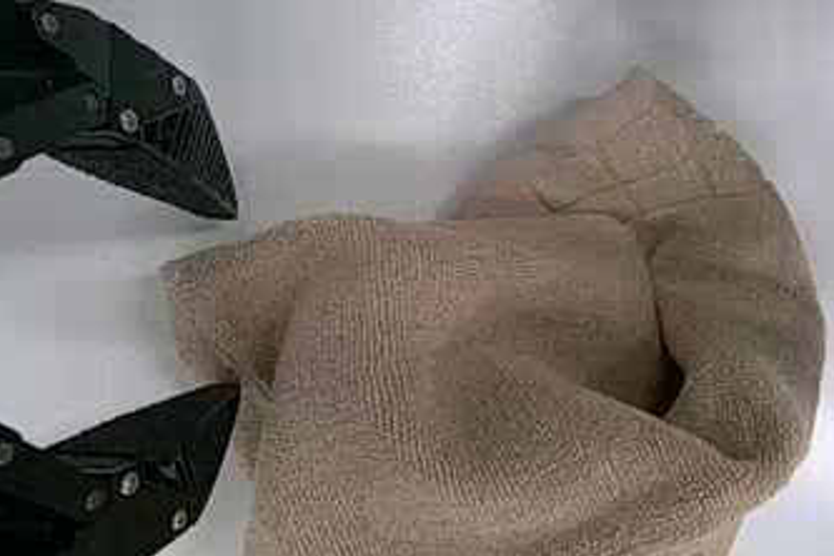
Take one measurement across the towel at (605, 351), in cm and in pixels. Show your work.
Actual size ≈ 24.5 cm
Edge pixels: (238, 453), (815, 294)
Size in the image = √((815 - 238)² + (453 - 294)²) = 599 px
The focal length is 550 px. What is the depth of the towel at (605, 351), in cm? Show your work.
Distance = focal length · actual size / size in the image = 550 · 24.5 / 599 = 22.5 cm
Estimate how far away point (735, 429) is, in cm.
19.2
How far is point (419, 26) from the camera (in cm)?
20.8
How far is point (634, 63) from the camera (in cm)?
24.8
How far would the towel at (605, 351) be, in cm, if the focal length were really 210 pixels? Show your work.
Distance = focal length · actual size / size in the image = 210 · 24.5 / 599 = 8.6 cm
